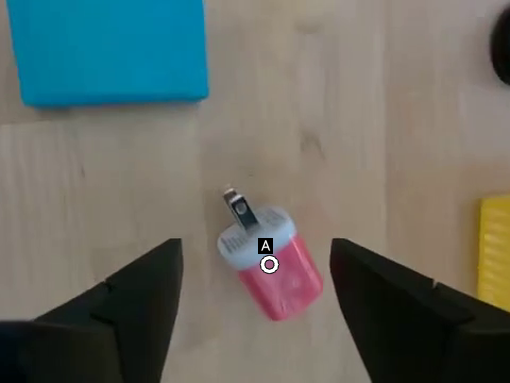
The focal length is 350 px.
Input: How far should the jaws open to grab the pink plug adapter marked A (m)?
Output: I'd say 0.027 metres.
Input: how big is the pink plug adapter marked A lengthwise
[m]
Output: My estimate is 0.056 metres.
